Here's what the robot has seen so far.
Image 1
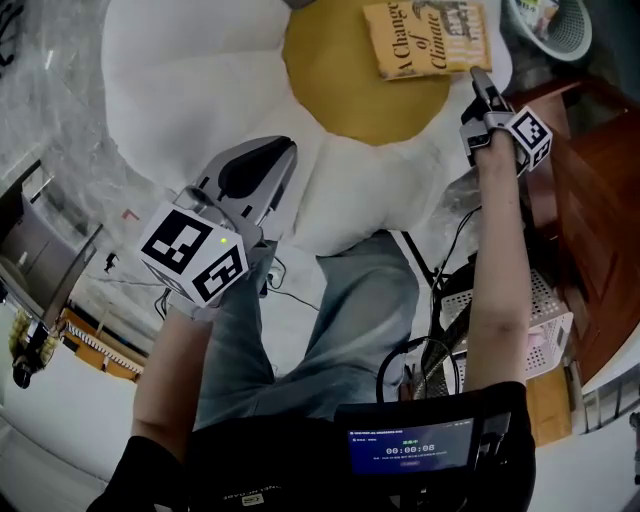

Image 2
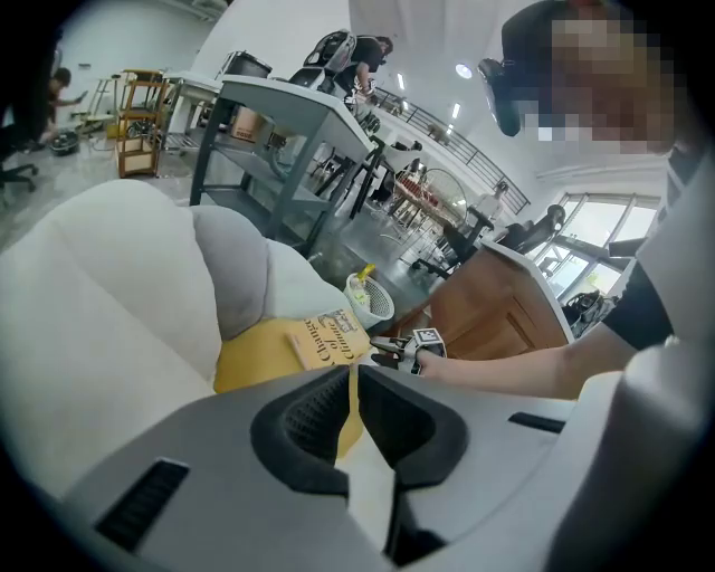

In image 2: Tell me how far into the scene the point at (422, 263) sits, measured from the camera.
1539 millimeters
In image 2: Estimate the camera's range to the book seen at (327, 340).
443 millimeters
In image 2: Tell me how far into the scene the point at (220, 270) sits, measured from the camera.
305 millimeters
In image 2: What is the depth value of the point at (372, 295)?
986 millimeters
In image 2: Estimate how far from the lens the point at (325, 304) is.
575 millimeters
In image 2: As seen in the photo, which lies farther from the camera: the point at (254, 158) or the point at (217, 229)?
The point at (254, 158)
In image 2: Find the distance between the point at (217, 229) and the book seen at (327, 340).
379 millimeters
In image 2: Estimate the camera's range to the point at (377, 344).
454 millimeters
